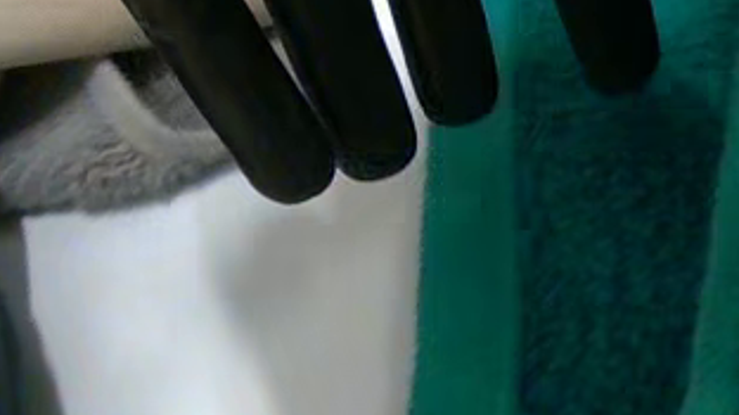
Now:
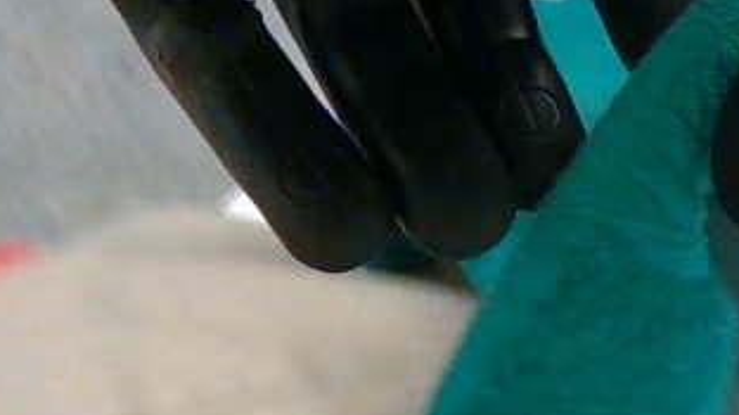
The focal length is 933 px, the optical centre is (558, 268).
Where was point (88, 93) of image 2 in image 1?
out of view
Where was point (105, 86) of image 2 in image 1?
out of view
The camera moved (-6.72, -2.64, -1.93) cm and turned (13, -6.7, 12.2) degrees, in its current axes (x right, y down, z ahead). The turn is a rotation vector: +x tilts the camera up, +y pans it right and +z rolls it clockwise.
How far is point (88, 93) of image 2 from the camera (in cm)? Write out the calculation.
Match in image 1: out of view, so can't triangulate
Estimated depth ≈ 55.6 cm
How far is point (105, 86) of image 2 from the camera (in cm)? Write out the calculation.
Match in image 1: out of view, so can't triangulate
Estimated depth ≈ 55.9 cm
